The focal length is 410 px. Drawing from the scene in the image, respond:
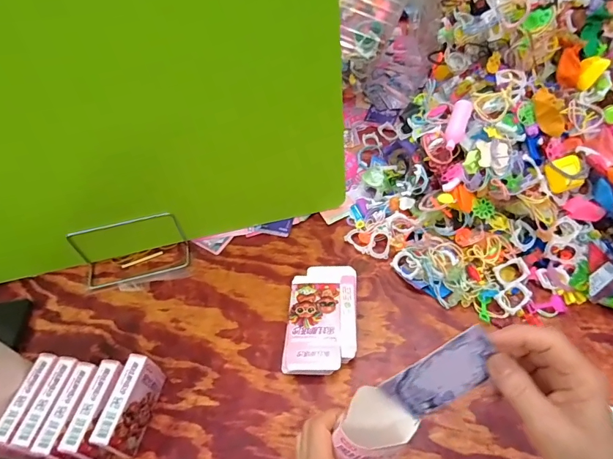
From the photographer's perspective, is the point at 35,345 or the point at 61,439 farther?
the point at 35,345

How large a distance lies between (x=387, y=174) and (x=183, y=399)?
44.3cm

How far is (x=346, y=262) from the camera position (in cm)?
61.6

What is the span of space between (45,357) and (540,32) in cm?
77.9

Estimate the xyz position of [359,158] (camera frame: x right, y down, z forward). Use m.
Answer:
(0.099, -0.131, 0.754)

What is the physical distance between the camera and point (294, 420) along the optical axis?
1.558 feet

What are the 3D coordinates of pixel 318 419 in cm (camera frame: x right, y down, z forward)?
(1.1, 16.9, 36.5)

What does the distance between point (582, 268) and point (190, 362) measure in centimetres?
52.6

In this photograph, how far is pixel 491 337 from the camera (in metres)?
0.307

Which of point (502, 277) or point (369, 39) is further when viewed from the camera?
point (369, 39)

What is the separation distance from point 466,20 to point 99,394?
71.9 cm

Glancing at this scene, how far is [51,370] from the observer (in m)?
0.471

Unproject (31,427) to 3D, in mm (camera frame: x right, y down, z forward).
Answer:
(-283, 204, 436)

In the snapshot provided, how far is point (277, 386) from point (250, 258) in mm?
202

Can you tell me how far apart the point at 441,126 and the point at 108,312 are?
1.800 feet

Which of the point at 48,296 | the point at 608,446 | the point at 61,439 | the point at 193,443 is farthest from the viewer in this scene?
the point at 48,296

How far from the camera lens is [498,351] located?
1.000 ft

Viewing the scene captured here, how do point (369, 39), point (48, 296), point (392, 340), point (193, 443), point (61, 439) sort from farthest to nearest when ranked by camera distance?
point (369, 39)
point (48, 296)
point (392, 340)
point (193, 443)
point (61, 439)

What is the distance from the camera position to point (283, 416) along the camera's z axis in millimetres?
479

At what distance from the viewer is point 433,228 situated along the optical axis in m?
0.597

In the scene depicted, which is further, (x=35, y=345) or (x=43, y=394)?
(x=35, y=345)

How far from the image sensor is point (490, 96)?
0.600m

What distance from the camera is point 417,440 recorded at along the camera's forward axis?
1.463 ft
